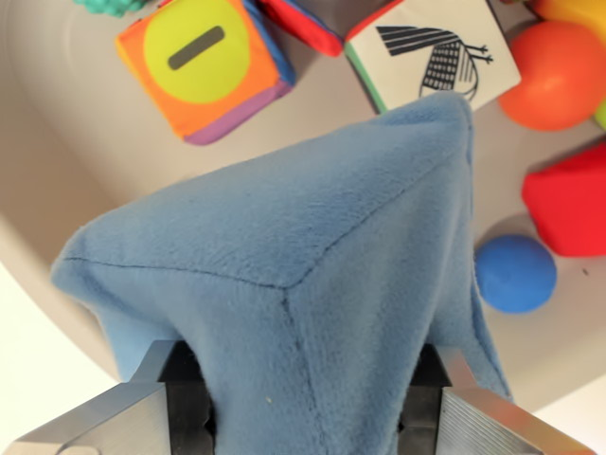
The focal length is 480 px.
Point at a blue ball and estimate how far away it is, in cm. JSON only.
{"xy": [516, 274], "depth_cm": 35.7}
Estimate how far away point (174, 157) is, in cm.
38.7
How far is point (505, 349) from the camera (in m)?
0.402
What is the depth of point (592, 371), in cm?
38.7
